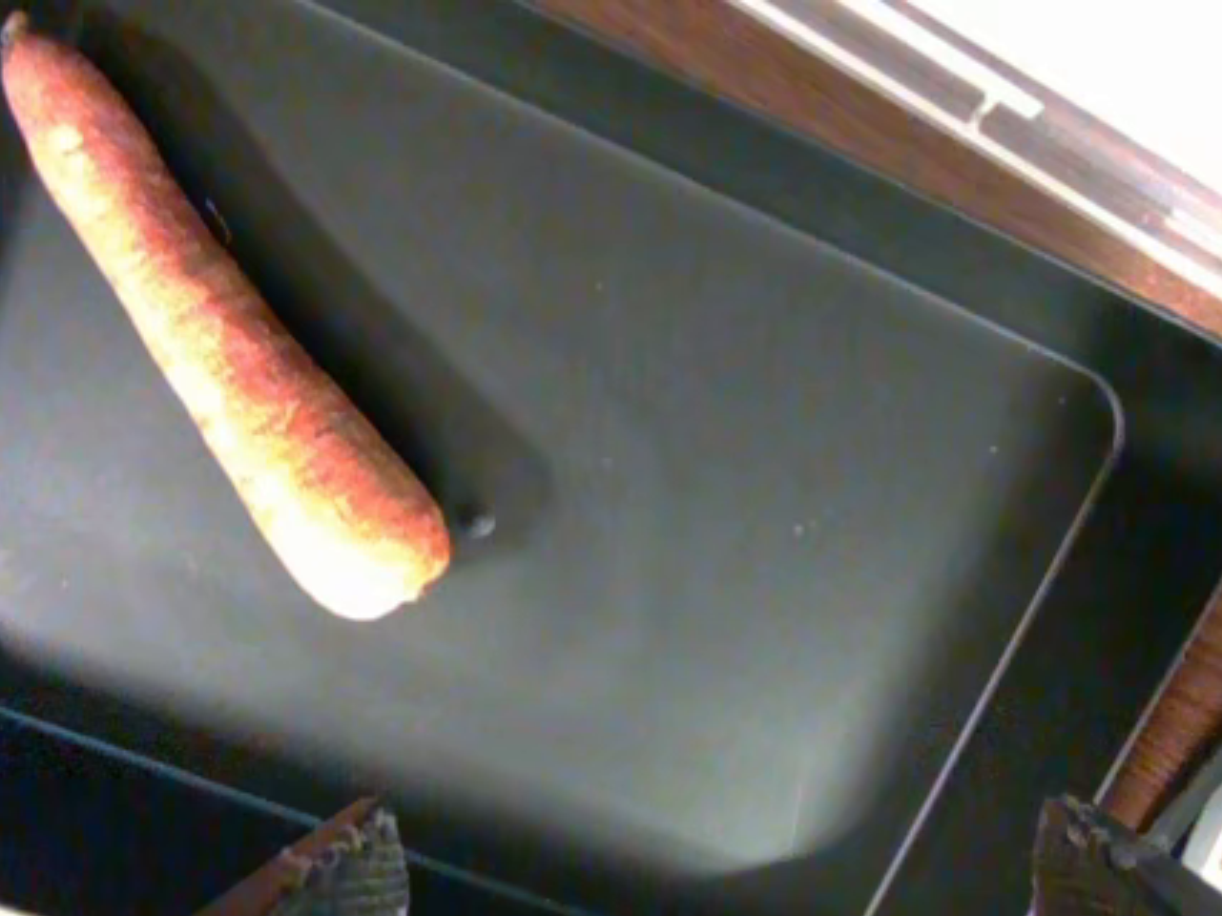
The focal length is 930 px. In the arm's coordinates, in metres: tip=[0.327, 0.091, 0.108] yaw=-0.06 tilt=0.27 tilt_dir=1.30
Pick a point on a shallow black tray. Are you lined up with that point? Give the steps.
Shallow black tray: pixel (665, 573)
Spot straight below the gripper: (698, 568)
Error right in the picture ≈ -0.008 m
Error up in the picture ≈ 0.000 m
Picture right, in the arm's axes = (cos(yaw), sin(yaw)) = (cos(-0.06), sin(-0.06)) = (0.998, -0.060)
Picture up, in the arm's axes = (-sin(yaw), cos(yaw)) = (0.060, 0.998)
Move = error right × picture right + error up × picture up = -0.008 × (0.998, -0.060) + 0.000 × (0.060, 0.998) = (-0.008, 0.000) m
New position = tip + move = (0.327, 0.091) + (-0.008, 0.000) = (0.319, 0.091) m
Length of the move = √((-0.008)² + 0.000²) = 0.008 m
Lined up (within 0.02 m)? 0.008 < 0.02, so yes
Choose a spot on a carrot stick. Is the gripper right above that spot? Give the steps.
Carrot stick: pixel (224, 362)
Spot straight below the gripper: (698, 568)
Error right in the picture ≈ -0.093 m
Error up in the picture ≈ 0.047 m
Picture right, in the arm's axes = (cos(yaw), sin(yaw)) = (cos(-0.06), sin(-0.06)) = (0.998, -0.060)
Picture up, in the arm's axes = (-sin(yaw), cos(yaw)) = (0.060, 0.998)
Move = error right × picture right + error up × picture up = -0.093 × (0.998, -0.060) + 0.047 × (0.060, 0.998) = (-0.090, 0.052) m
New position = tip + move = (0.327, 0.091) + (-0.090, 0.052) = (0.237, 0.143) m
Length of the move = √((-0.090)² + 0.052²) = 0.104 m
Lined up (within 0.02 m)? 0.104 ≥ 0.02, so no
